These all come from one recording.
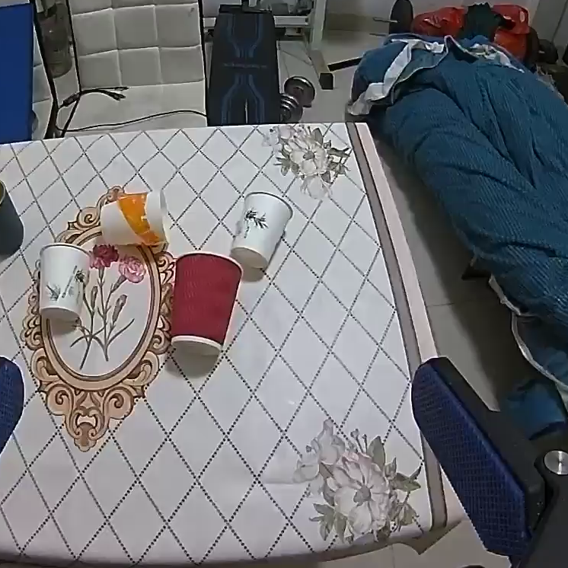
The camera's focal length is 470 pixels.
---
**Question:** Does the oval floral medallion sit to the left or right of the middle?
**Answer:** left

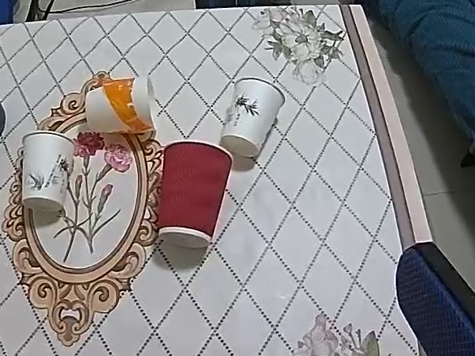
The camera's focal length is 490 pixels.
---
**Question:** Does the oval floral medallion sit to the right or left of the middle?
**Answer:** left

